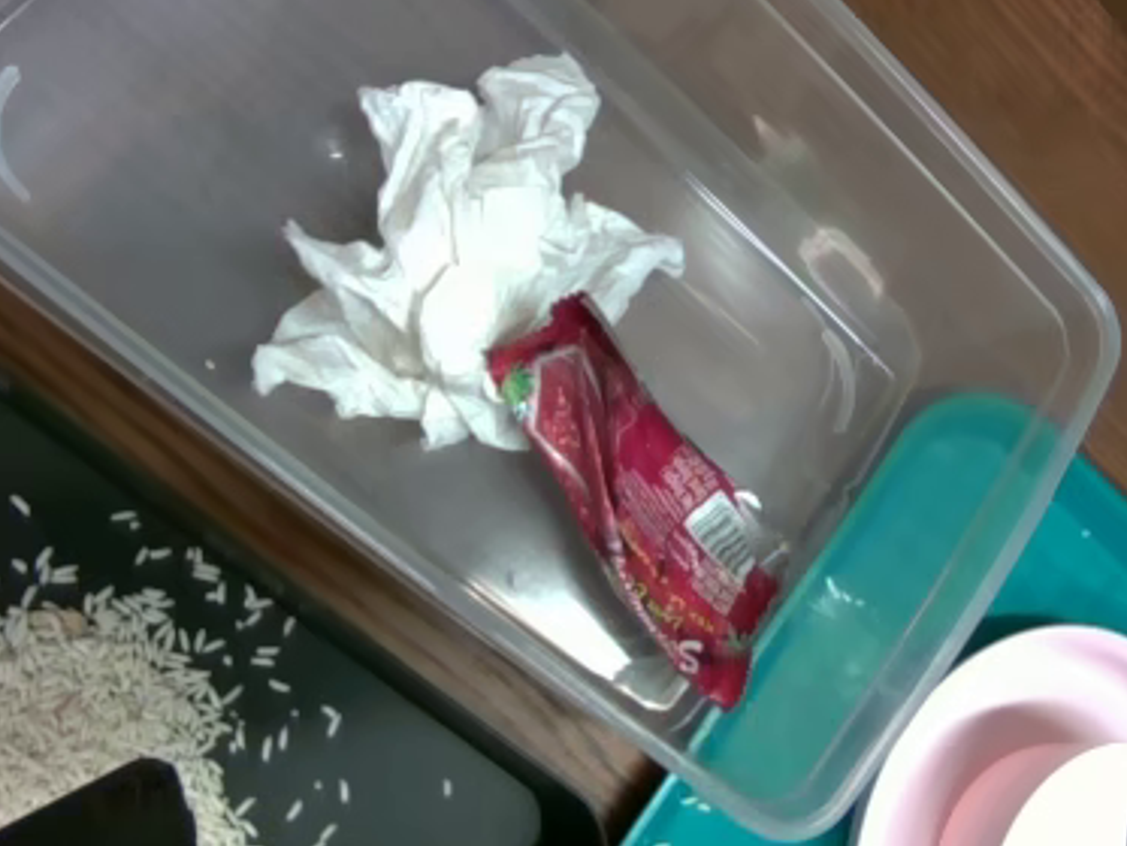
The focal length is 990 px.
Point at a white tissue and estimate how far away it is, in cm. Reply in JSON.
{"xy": [436, 255], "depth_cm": 27.2}
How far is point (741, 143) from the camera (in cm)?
34.7
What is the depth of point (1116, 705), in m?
0.393
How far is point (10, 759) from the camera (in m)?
0.271
